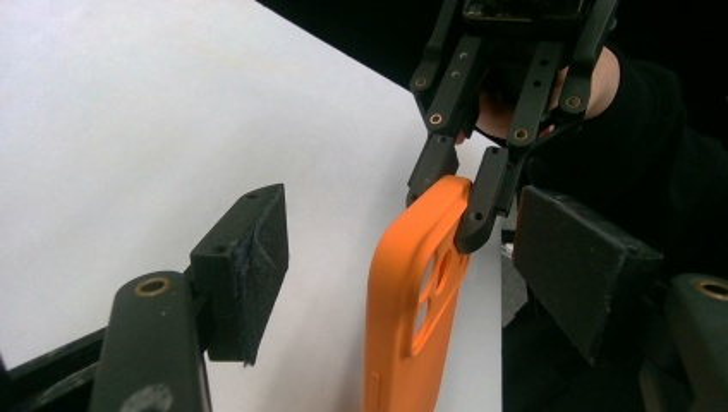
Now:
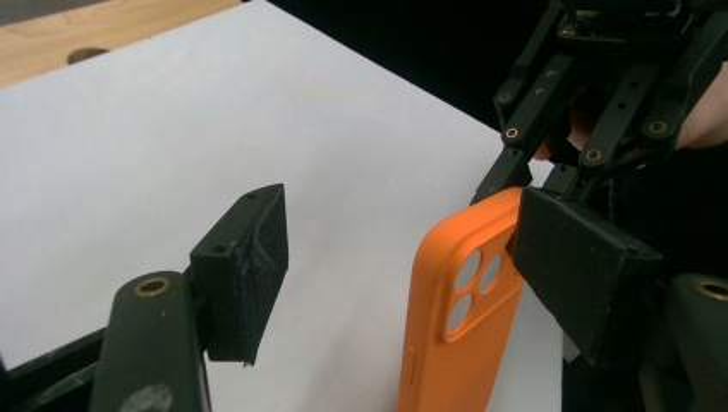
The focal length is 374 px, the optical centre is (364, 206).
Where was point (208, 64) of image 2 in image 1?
[114, 27]
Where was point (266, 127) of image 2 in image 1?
[189, 102]
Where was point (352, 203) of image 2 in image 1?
[290, 184]
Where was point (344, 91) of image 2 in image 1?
[277, 63]
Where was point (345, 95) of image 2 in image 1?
[279, 67]
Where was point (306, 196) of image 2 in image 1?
[238, 178]
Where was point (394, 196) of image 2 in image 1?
[334, 175]
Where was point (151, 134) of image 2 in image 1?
[43, 108]
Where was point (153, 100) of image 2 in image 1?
[42, 67]
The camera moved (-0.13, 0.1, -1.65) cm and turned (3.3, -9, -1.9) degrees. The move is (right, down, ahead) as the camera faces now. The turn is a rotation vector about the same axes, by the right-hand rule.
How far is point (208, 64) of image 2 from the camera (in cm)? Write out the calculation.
In image 1: (114, 27)
Lens distortion: small
Without the rotation = (114, 27) rotated by (-3.3, 9, 1.9) degrees = (201, 60)
Disparity in x = 201 - 208 = -7 px, too small to triangulate
Depth ~ 39.9 cm
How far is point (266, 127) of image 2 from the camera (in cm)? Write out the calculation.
In image 1: (189, 102)
Lens distortion: small
Without the rotation = (189, 102) rotated by (-3.3, 9, 1.9) degrees = (261, 126)
Disparity in x = 261 - 266 = -5 px, too small to triangulate
Depth ~ 36.5 cm
